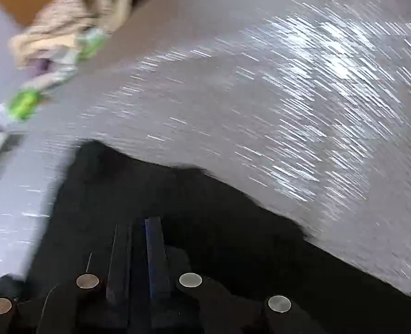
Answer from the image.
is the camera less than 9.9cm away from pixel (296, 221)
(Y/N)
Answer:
N.
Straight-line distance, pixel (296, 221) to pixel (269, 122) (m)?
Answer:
0.09
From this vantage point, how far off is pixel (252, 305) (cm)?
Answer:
8
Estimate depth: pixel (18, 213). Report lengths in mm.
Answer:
319
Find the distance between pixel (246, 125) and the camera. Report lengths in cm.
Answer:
23
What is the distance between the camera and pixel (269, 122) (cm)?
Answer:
22
